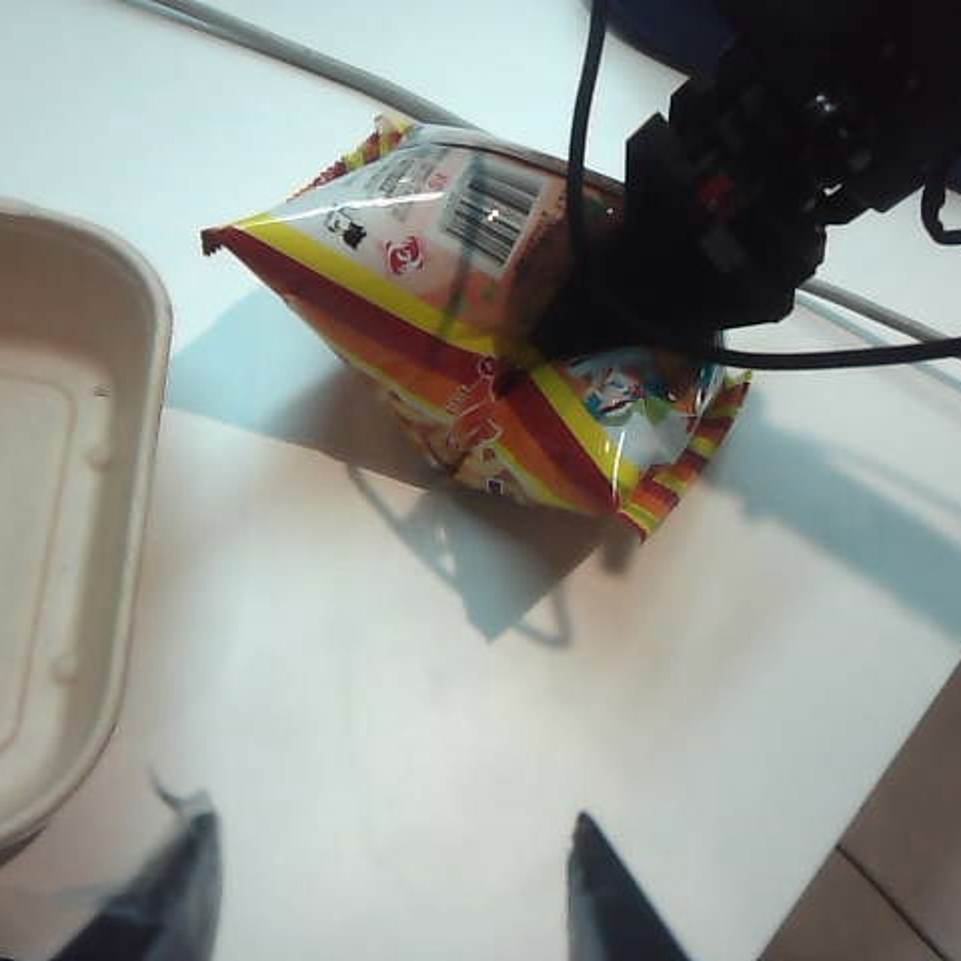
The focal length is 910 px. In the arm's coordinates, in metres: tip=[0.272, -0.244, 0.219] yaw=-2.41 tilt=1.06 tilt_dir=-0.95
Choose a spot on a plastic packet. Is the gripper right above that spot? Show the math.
Plastic packet: pixel (419, 255)
Going straight down, the gripper lands: below the picture
Offset right in the picture ~ 0.007 m
Offset up in the picture ~ 0.172 m
Picture right, in the arm's axes = (cos(yaw), sin(yaw)) = (cos(-2.41), sin(-2.41)) = (-0.744, -0.668)
Picture up, in the arm's axes = (-sin(yaw), cos(yaw)) = (0.668, -0.744)
Move = offset right * picture right + offset up * picture up = 0.007 * (-0.744, -0.668) + 0.172 * (0.668, -0.744) = (0.110, -0.133) m
Goal = tip + move = (0.272, -0.244) + (0.110, -0.133) = (0.382, -0.377) m
Length of the move = sqrt(0.110**2 + (-0.133)**2) = 0.173 m
Lined up (within 0.02 m)? 0.173 >= 0.02, so no
